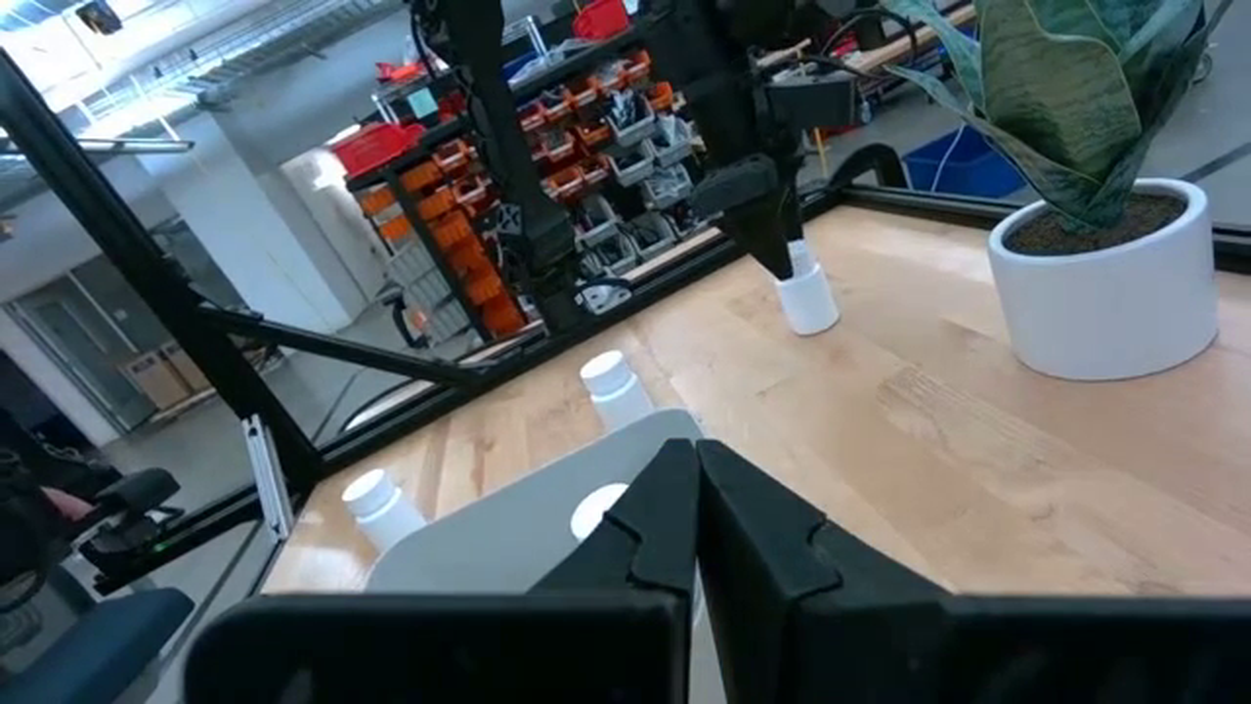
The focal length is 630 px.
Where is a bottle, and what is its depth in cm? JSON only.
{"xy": [618, 394], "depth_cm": 46.9}
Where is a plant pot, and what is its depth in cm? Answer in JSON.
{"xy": [1109, 311], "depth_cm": 31.0}
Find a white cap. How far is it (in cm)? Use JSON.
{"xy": [366, 495], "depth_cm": 47.2}
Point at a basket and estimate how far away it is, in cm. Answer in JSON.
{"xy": [380, 143], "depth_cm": 279.8}
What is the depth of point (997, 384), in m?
0.366
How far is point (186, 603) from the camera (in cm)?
166.1
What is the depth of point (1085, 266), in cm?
30.3
